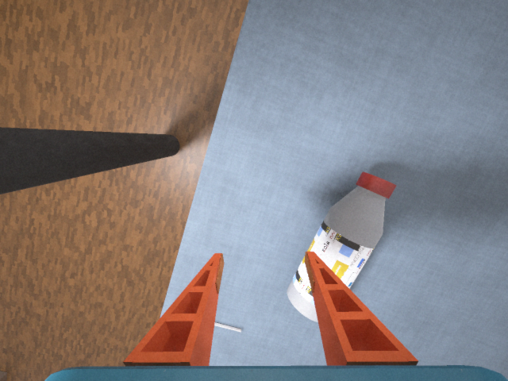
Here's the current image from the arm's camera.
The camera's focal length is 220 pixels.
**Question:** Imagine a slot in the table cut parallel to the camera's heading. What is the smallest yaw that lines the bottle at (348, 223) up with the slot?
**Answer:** ~25°

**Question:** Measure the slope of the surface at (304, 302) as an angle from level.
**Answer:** ~39°

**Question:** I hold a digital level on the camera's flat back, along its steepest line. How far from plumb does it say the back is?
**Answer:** ~76°

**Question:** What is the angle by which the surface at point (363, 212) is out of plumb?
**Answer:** ~56°

